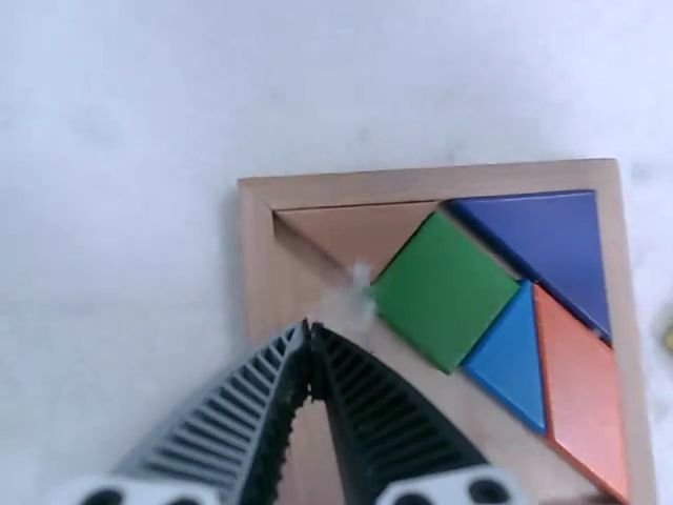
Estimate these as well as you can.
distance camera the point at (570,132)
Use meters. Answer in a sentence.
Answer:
The z-distance from the camera to the point at (570,132) is 0.144 meters.
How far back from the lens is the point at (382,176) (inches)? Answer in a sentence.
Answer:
The point at (382,176) lies at roughly 5.2 inches from the camera.
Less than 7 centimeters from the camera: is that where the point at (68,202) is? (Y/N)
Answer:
N.
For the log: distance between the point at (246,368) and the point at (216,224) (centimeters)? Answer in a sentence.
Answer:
In the real scene, the point at (246,368) and the point at (216,224) are separated by 4.3 centimeters, point to point.
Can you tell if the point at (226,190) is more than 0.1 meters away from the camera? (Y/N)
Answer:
Y.
